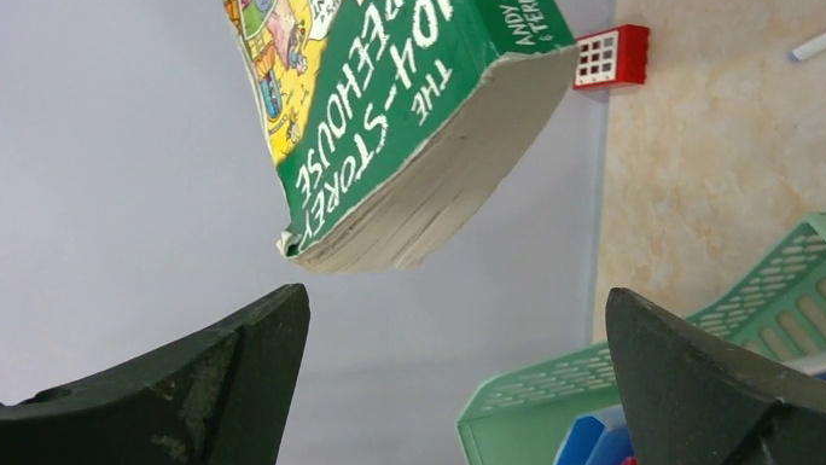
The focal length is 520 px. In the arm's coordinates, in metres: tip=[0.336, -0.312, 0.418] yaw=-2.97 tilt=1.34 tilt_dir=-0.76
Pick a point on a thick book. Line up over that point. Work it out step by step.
Thick book: at (411, 52)
Going straight down, the gripper lands: right of the picture
Offset right in the picture ≈ 0.002 m
Offset up in the picture ≈ 0.069 m
Picture right, in the arm's axes = (cos(yaw), sin(yaw)) = (cos(-2.97), sin(-2.97)) = (-0.985, -0.171)
Picture up, in the arm's axes = (-sin(yaw), cos(yaw)) = (0.171, -0.985)
Move = offset right · picture right + offset up · picture up = 0.002 · (-0.985, -0.171) + 0.069 · (0.171, -0.985) = (0.010, -0.068) m
New position = tip + move = (0.336, -0.312) + (0.010, -0.068) = (0.346, -0.380) m
Distance to move = √(0.010² + (-0.068)²) = 0.069 m
Lined up before moving (within 0.02 m)? 0.069 ≥ 0.02, so no
